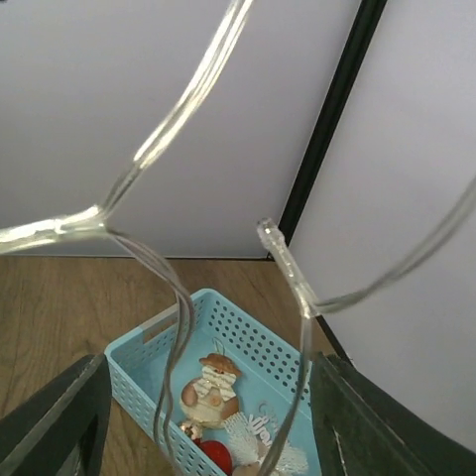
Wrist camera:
Which way, up or down in its own camera frame, should the end effector shift to point directly at the red ball near (213, 448)?
Down
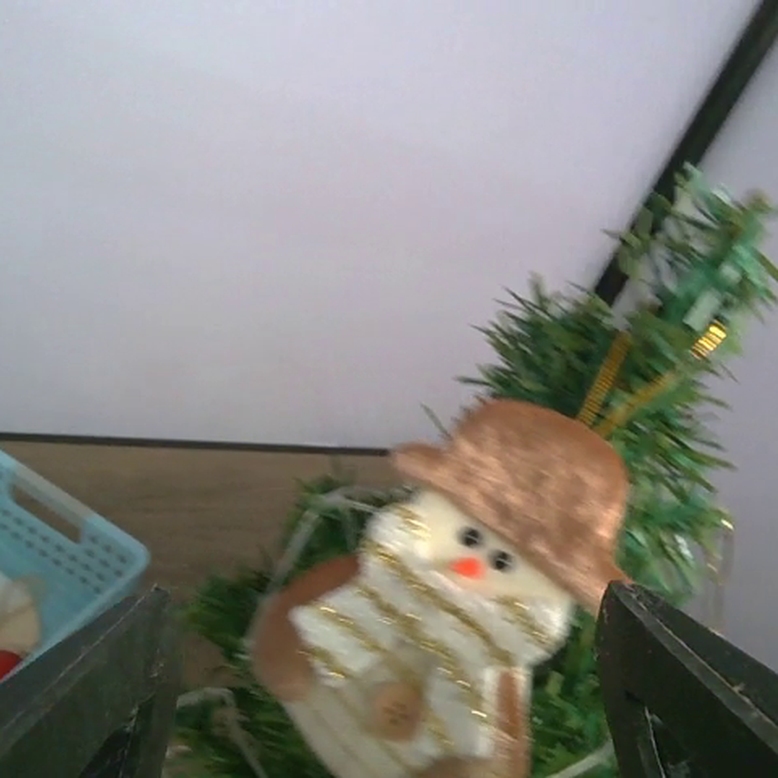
Which way, up or down in its own camera frame, should the end effector shift to point directly at the tree near (632, 373)?
Up
